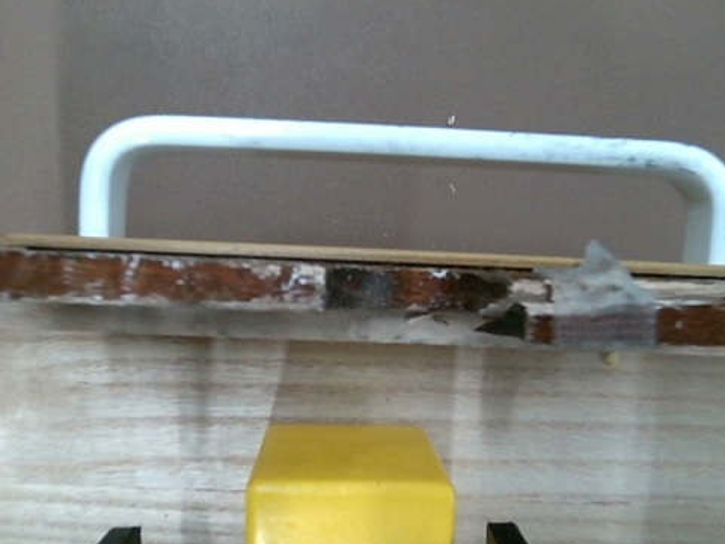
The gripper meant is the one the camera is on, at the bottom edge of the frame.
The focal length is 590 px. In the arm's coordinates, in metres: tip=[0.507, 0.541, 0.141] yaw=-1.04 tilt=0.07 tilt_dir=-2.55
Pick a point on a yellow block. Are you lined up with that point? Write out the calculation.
Yellow block: pixel (351, 505)
Going straight down, the gripper lands at: (314, 535)
Offset right in the picture ≈ 0.010 m
Offset up in the picture ≈ 0.023 m
Picture right, in the arm's axes = (cos(yaw), sin(yaw)) = (cos(-1.04), sin(-1.04)) = (0.506, -0.862)
Picture up, in the arm's axes = (-sin(yaw), cos(yaw)) = (0.862, 0.506)
Move = offset right · picture right + offset up · picture up = 0.010 · (0.506, -0.862) + 0.023 · (0.862, 0.506) = (0.025, 0.003) m
Goal = tip + move = (0.507, 0.541) + (0.025, 0.003) = (0.532, 0.544) m
Length of the move = √(0.025² + 0.003²) = 0.025 m
Lined up (within 0.02 m)? 0.025 ≥ 0.02, so no
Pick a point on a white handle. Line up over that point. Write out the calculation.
White handle: pixel (703, 178)
Going straight down, the gripper lands at: (314, 535)
Offset right in the picture ≈ 0.101 m
Offset up in the picture ≈ 0.096 m
Picture right, in the arm's axes = (cos(yaw), sin(yaw)) = (cos(-1.04), sin(-1.04)) = (0.506, -0.862)
Picture up, in the arm's axes = (-sin(yaw), cos(yaw)) = (0.862, 0.506)
Move = offset right · picture right + offset up · picture up = 0.101 · (0.506, -0.862) + 0.096 · (0.862, 0.506) = (0.134, -0.038) m
Goal = tip + move = (0.507, 0.541) + (0.134, -0.038) = (0.641, 0.503) m
Length of the move = √(0.134² + (-0.038)²) = 0.139 m
Lined up already (within 0.02 m)? 0.139 ≥ 0.02, so no
